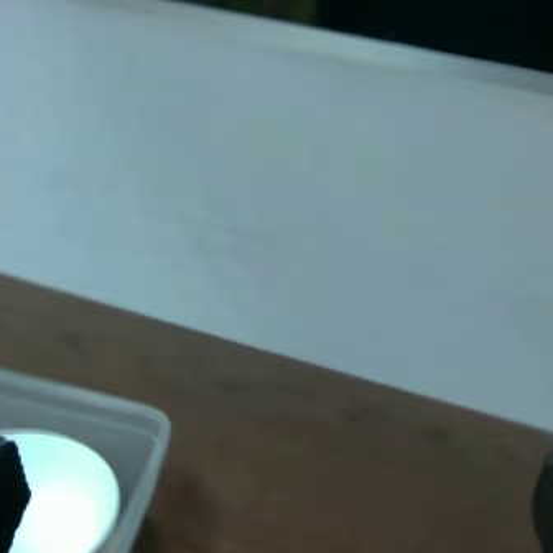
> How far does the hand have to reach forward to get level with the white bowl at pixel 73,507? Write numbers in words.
Sixteen centimetres.
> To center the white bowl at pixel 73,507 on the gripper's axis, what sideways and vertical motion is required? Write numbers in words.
Left twelve centimetres, down seventeen centimetres.
